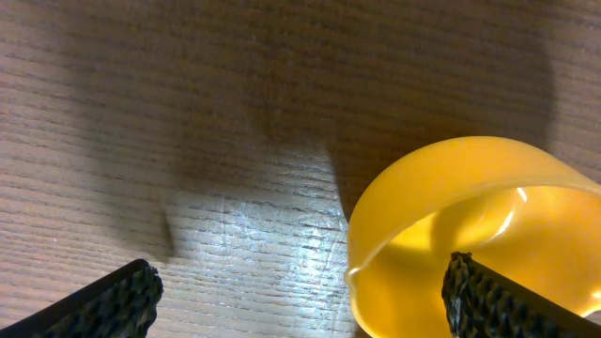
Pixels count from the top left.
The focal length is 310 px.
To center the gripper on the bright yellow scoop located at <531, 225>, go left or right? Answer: right
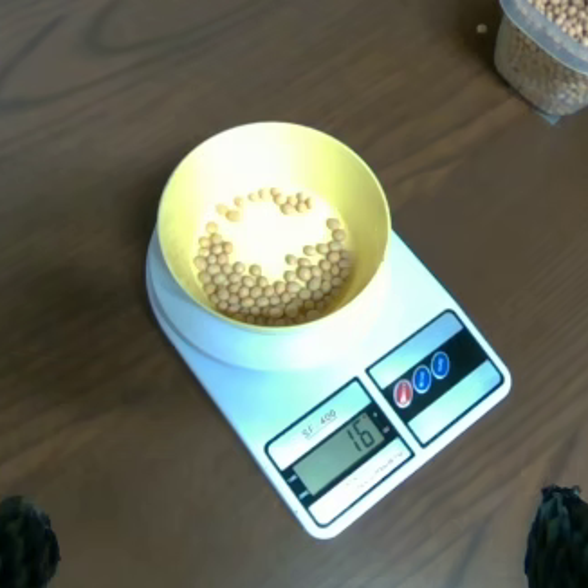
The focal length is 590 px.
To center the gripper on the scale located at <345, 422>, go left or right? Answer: right
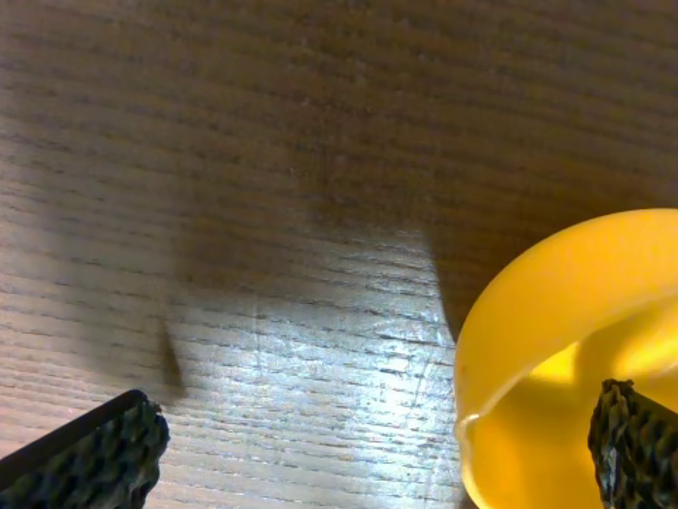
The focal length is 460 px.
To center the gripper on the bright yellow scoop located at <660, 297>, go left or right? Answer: right
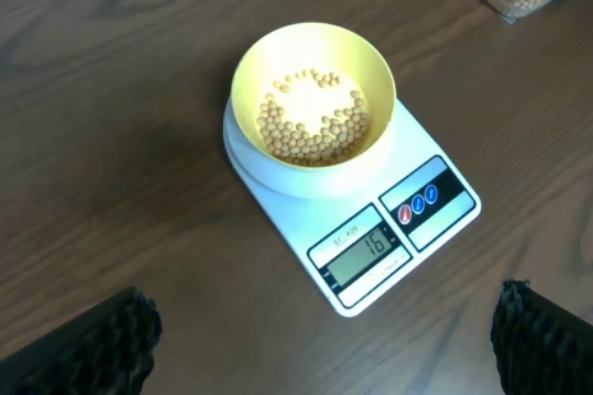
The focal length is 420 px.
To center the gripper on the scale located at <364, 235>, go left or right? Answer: right
